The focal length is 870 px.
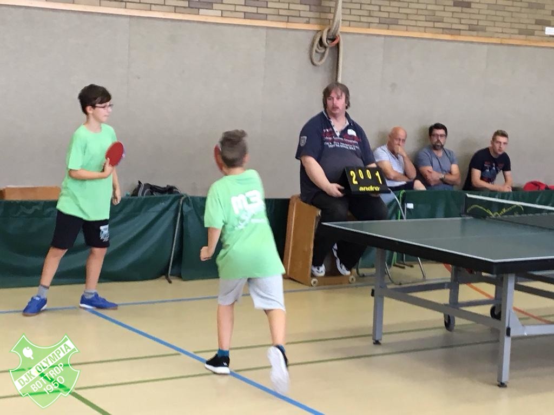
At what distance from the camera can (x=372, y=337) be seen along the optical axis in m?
6.21

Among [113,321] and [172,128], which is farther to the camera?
[172,128]

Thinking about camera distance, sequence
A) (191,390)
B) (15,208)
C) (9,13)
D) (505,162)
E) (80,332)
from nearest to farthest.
(191,390)
(80,332)
(15,208)
(9,13)
(505,162)

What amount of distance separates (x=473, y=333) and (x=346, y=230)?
57.2 inches

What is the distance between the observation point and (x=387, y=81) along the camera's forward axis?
11055 millimetres

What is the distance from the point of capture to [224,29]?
9.86 meters

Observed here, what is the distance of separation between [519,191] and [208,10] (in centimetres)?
442

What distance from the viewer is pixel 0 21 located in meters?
8.66

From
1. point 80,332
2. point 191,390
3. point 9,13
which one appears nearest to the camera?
point 191,390

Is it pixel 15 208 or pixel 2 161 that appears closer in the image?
pixel 15 208

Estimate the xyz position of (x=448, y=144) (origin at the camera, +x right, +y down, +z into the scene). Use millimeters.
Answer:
(2296, -853, 11656)

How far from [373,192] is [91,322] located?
2.86 m

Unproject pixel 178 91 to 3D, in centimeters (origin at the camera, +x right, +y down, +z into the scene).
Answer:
(-110, -130, 970)

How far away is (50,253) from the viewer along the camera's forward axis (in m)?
6.49

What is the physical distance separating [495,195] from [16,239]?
534cm

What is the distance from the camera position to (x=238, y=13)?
9.91 meters

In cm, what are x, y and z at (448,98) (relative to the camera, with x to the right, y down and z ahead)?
(228, -145, 1159)

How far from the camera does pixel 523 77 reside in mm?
12203

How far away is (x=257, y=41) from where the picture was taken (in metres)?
10.1

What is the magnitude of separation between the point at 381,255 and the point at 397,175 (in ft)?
13.3

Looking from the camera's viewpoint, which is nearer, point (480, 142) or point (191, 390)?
point (191, 390)

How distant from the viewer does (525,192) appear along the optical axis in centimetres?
1027

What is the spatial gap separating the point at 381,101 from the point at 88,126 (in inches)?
213
